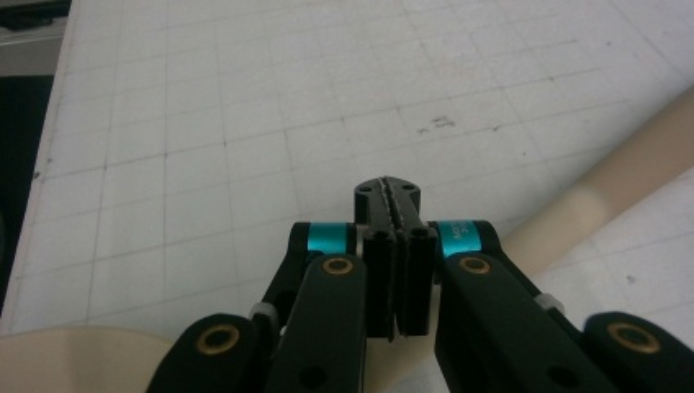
**Question:** Need the farther of the spot at 313,126 and the spot at 211,256 from the camera.
**Answer:** The spot at 313,126.

**Question:** Need the farther of the spot at 504,203 and the spot at 437,69 from the camera.
**Answer:** The spot at 437,69.

**Question:** Need the farther of the spot at 41,228 and the spot at 503,31 from the camera.
**Answer:** The spot at 503,31.

**Question:** Tell me if the spot at 262,77 is beyond 40 centimetres from the camera. Return a boolean.
**Answer:** False

**Question:** If you measured straight from the spot at 262,77 to the spot at 313,126 with a ruler, what would you get? Roughly is fine. Don't use digits.
**Answer:** Four centimetres.

